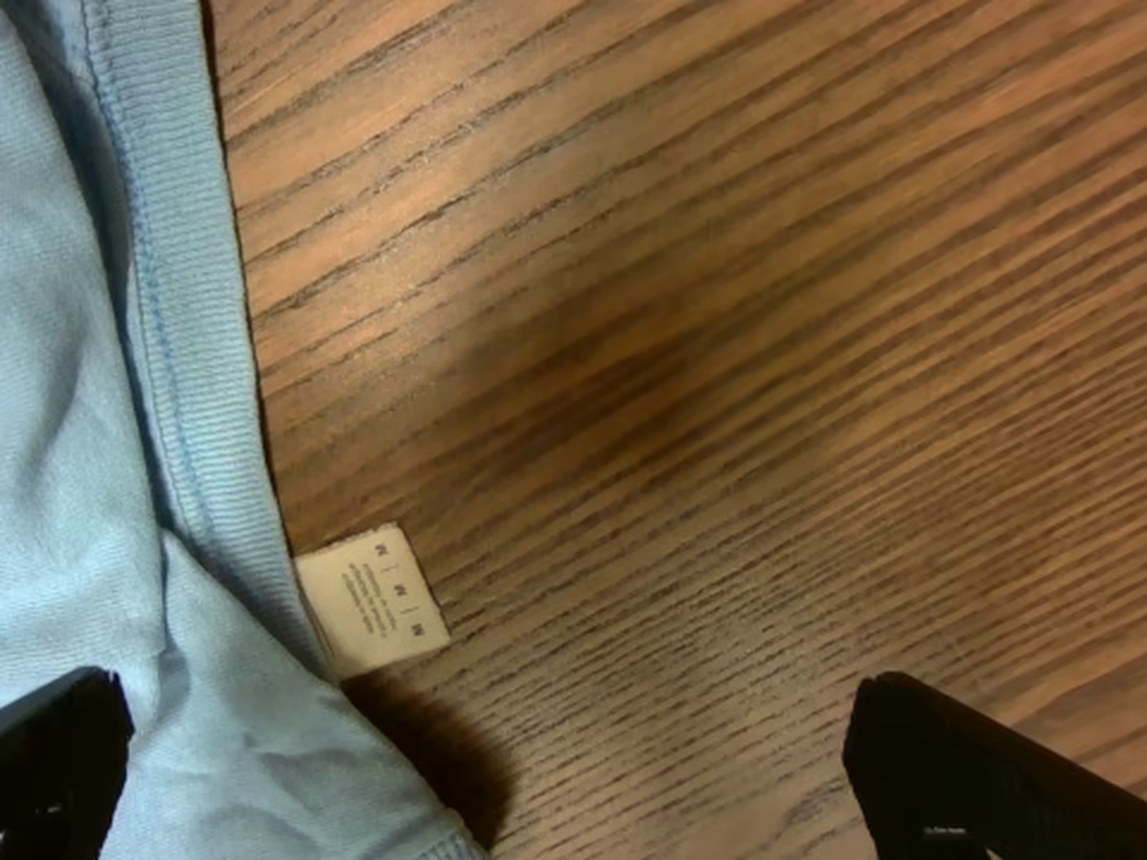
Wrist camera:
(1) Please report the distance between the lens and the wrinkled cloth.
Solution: 132 millimeters.
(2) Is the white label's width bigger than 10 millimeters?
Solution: Yes.
